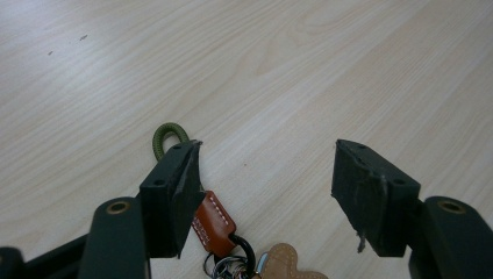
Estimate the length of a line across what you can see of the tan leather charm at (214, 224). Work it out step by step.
Actual size ≈ 2.4 cm
Edge pixels: (197, 236), (228, 215)
Size in the image = √((228 - 197)² + (236 - 215)²) = 37 px
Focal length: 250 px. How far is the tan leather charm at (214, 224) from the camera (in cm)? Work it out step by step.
Depth = focal length × actual size / size in the image = 250 × 2.4 / 37 = 16.2 cm
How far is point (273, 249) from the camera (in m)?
0.16
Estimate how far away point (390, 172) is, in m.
0.07
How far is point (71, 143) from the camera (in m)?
0.19
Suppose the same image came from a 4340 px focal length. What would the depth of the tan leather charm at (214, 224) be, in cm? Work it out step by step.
Depth = focal length × actual size / size in the image = 4340 × 2.4 / 37 = 281.5 cm
